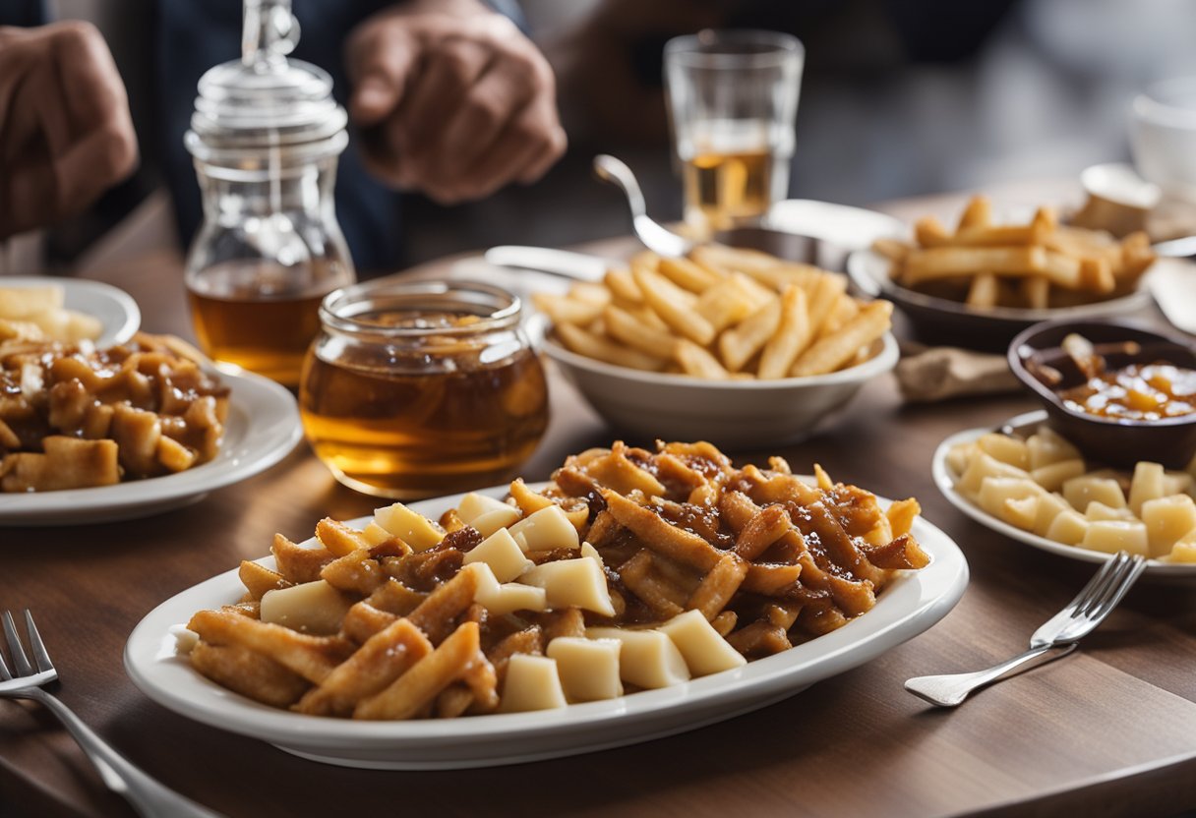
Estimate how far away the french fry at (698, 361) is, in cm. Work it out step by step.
Endpoints: (674, 349), (728, 379)
True size ≈ 2.6 cm
Size in the image = sqrt((728 - 674)^2 + (379 - 349)^2) = 62 px
Focal length ≈ 3150 px
Depth = focal length * true size / size in the image = 3150 * 2.6 / 62 = 132.1 cm
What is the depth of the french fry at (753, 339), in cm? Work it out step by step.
Endpoints: (721, 361), (780, 302)
True size ≈ 3.5 cm
Size in the image = sqrt((780 - 721)^2 + (361 - 302)^2) = 83 px
Depth = focal length * true size / size in the image = 3150 * 3.5 / 83 = 132.8 cm
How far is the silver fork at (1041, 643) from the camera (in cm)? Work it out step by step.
Endpoints: (920, 699), (1146, 562)
True size ≈ 10.0 cm
Size in the image = sqrt((1146 - 920)^2 + (699 - 562)^2) = 264 px
Depth = focal length * true size / size in the image = 3150 * 10.0 / 264 = 119.3 cm
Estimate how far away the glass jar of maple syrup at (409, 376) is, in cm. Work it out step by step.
Endpoints: (298, 389), (549, 389)
True size ≈ 10.2 cm
Size in the image = 549 - 298 = 251 px
Depth = focal length * true size / size in the image = 3150 * 10.2 / 251 = 128.0 cm
